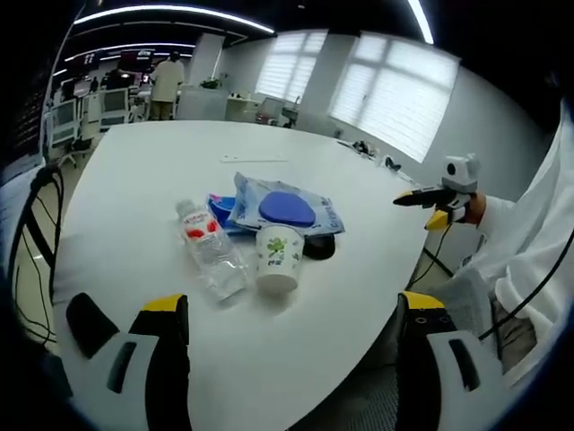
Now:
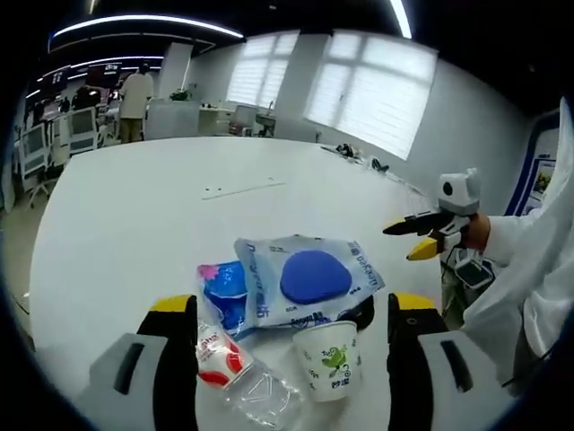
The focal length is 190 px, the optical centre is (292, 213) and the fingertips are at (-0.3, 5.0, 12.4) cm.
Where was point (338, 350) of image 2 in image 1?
[280, 241]
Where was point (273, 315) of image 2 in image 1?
[247, 220]
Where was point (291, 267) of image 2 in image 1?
[270, 198]
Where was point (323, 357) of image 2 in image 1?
[268, 243]
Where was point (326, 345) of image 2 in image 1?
[273, 236]
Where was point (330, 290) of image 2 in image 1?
[296, 219]
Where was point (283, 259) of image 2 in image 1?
[266, 192]
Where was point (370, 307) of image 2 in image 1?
[331, 246]
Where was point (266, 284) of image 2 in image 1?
[248, 203]
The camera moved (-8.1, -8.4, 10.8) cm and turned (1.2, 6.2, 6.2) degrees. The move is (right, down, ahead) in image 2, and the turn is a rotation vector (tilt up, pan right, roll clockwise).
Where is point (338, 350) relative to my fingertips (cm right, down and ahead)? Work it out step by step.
In image 1: (280, 241)
Lens distortion: too large to triangulate
Depth ~ 14.0 cm
Right of the camera ~ 4.3 cm
Down from the camera ~ 12.8 cm
From the fingertips = (right, down, depth) - fingertips = (4.3, 12.8, 14.0) - (-0.3, 5.0, 12.4) = (4.6, 7.8, 1.6) cm
Between the fingers? no
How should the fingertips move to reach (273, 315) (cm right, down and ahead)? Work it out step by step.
In image 1: (247, 220)
Lens distortion: too large to triangulate
Depth ~ 18.3 cm
Right of the camera ~ -2.1 cm
Down from the camera ~ 11.0 cm
From the fingertips = (right, down, depth) - fingertips = (-2.1, 11.0, 18.3) - (-0.3, 5.0, 12.4) = (-1.8, 6.0, 5.9) cm
Between the fingers? no
